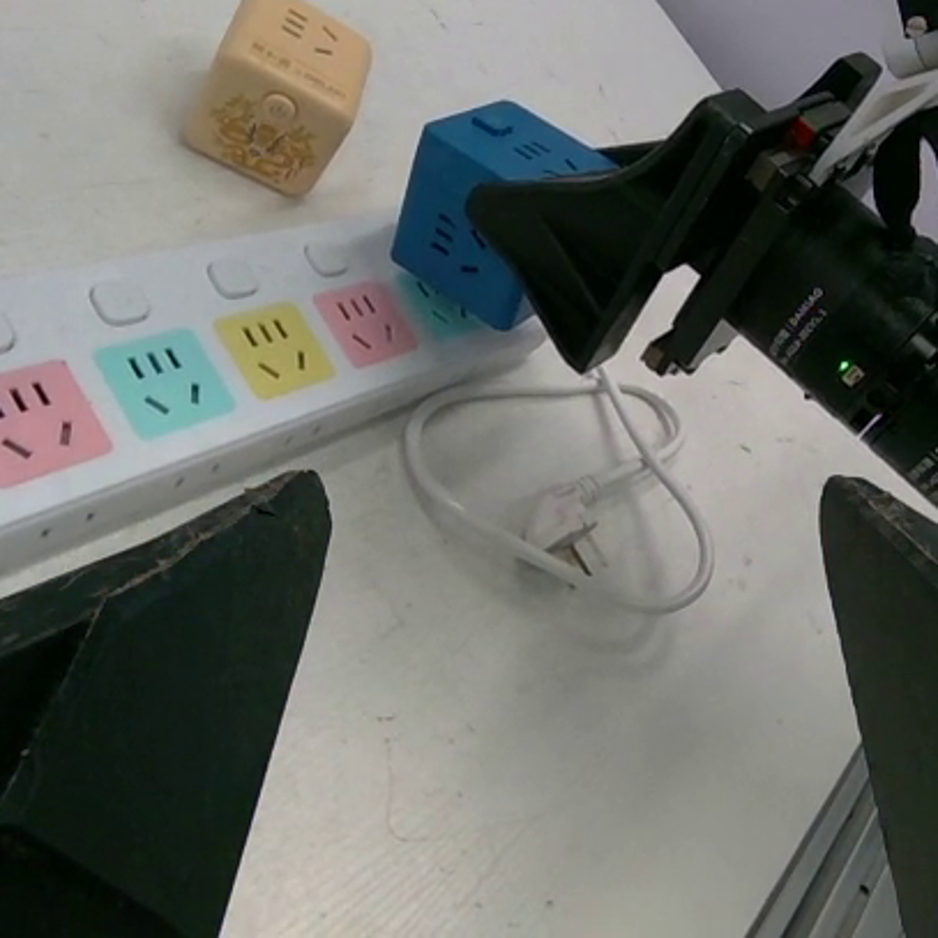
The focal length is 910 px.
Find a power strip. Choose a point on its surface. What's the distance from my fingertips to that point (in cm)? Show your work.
Where the fingertips would meet: pixel (570, 495), depth ≈ 14.9 cm
Power strip: pixel (58, 406), depth ≈ 26.5 cm
Ahead = object depth − fingertip depth = 26.5 − 14.9 = 11.6 cm
Right of the fingertips ≈ -15.6 cm
Down from the fingertips ≈ -1.3 cm
Distance = √(ahead² + right² + down²) = √(11.6² + (-15.6)² + (-1.3)²) = 19.5 cm
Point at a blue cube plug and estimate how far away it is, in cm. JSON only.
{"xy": [473, 148], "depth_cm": 32.4}
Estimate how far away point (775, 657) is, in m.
0.449
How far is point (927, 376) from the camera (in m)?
0.258
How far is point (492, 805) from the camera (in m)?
0.321
